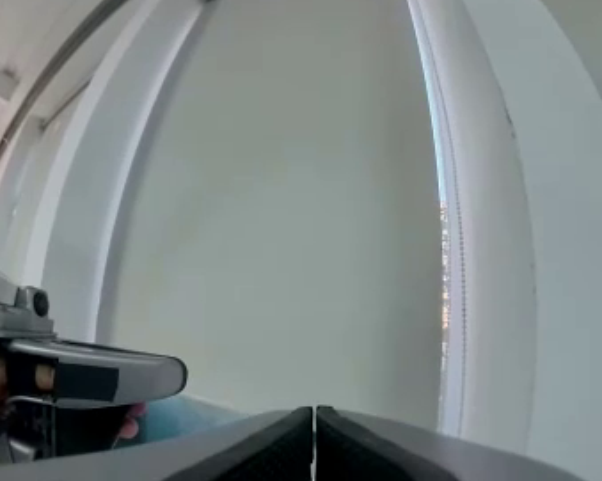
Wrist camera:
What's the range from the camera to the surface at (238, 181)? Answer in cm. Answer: Looks like 50.1 centimeters.
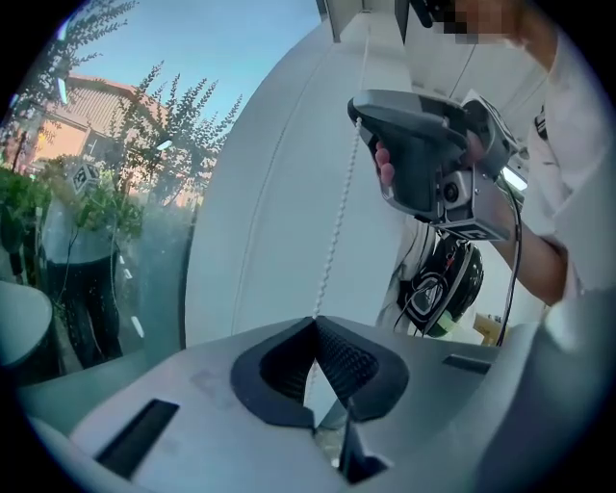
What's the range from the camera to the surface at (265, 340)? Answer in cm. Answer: Looks like 6.5 centimeters.
